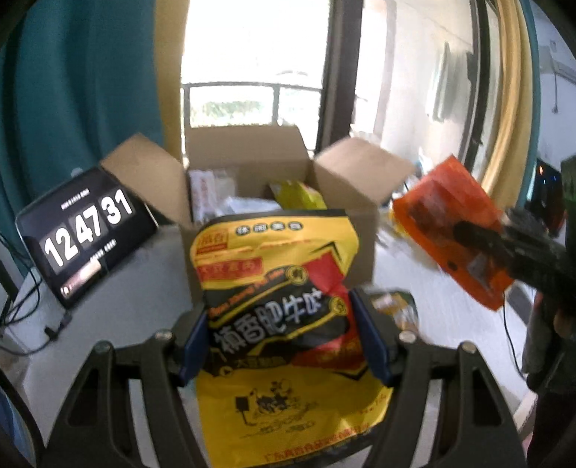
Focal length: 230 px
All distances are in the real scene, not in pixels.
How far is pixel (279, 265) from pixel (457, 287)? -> 43.2 centimetres
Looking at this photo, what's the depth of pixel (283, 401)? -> 8.0 centimetres
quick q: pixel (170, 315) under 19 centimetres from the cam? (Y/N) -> N
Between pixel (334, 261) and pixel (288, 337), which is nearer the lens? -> pixel (288, 337)
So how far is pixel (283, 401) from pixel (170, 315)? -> 24.5 centimetres
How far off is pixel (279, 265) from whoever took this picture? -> 10.7 centimetres
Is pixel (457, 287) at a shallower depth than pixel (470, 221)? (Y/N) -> N
